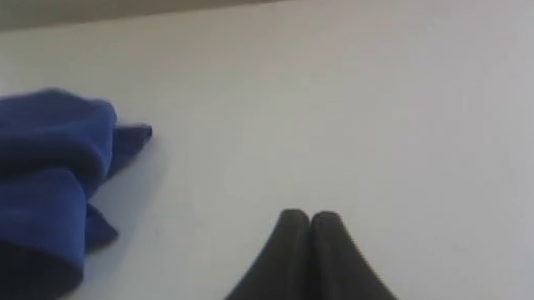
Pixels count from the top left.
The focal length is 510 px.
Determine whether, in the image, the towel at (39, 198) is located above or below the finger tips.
Above.
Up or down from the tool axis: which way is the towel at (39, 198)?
Down.
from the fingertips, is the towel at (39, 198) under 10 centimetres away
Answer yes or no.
No.
